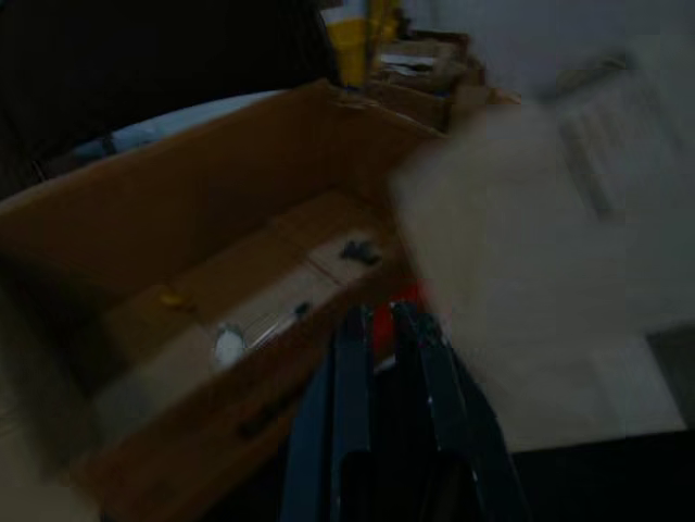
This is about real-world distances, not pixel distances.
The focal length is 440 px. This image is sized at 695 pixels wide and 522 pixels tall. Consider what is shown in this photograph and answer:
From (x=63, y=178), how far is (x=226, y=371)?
0.307 m

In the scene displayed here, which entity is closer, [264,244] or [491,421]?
[491,421]

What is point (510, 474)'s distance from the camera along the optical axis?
65 mm

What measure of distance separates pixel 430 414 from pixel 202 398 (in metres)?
0.202

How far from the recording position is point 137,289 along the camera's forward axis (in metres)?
0.489

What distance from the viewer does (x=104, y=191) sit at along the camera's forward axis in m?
0.439

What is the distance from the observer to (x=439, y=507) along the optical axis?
0.226 ft

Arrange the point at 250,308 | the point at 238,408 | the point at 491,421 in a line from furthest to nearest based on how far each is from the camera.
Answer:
the point at 250,308
the point at 238,408
the point at 491,421

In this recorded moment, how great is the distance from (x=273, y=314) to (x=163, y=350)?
0.112 meters

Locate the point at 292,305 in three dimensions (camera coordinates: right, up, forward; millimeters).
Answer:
(-62, -47, 463)

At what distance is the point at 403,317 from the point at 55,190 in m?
0.431

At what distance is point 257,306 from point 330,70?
346mm

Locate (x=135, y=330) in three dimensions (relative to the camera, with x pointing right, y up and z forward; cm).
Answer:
(-22.3, -7.2, 45.4)

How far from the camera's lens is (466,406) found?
76mm

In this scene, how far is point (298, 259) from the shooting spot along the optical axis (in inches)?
20.30

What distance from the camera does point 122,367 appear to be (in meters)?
0.423

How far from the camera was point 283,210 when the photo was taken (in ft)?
1.923

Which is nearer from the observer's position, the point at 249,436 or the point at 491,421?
the point at 491,421

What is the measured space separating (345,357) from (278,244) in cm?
46.4

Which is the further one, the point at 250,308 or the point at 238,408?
the point at 250,308

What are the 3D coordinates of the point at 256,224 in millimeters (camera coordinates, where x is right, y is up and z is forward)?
(-121, 45, 564)

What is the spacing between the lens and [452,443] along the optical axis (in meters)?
0.068

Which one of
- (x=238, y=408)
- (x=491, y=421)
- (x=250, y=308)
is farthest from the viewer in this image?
(x=250, y=308)
